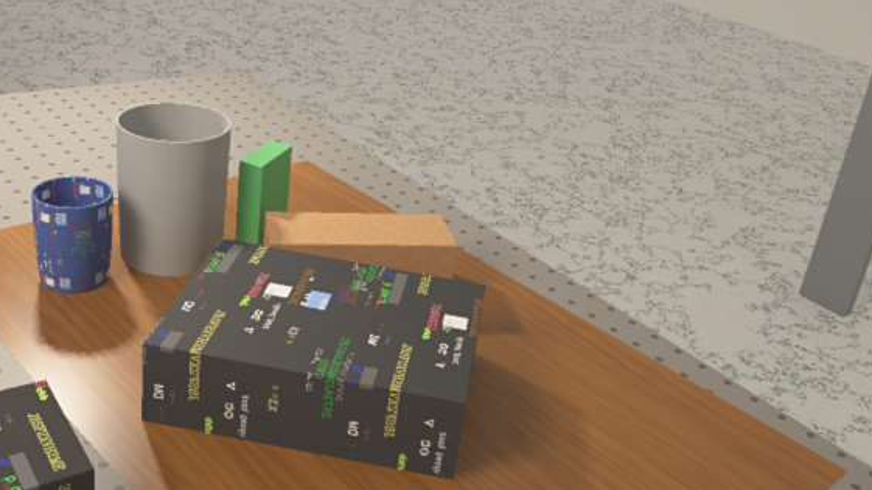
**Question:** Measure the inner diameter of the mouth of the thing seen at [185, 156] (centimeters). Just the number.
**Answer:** 9.6

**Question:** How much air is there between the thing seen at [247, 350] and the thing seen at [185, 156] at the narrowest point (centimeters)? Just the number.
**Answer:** 5.8

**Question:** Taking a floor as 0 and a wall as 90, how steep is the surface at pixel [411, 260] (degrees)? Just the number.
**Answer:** 90

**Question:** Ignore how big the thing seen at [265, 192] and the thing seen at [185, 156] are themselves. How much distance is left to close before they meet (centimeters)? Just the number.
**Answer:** 0.9

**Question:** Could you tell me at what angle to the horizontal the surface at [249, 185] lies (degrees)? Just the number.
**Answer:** 90

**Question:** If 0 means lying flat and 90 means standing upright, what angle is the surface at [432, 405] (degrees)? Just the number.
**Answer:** 89

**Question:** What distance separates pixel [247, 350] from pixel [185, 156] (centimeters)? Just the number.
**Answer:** 22.8

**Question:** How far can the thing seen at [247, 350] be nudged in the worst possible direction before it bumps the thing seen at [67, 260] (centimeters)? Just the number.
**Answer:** 10.0

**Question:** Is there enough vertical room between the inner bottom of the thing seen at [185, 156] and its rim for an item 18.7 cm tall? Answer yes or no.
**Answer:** no

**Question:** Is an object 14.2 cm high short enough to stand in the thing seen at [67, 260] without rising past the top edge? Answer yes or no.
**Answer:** no

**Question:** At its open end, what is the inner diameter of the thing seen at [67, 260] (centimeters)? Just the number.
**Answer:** 6.1

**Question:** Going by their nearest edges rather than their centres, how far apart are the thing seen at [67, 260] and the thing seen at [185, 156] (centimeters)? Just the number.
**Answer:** 1.4

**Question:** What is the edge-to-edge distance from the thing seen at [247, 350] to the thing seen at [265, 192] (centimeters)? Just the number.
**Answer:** 9.3

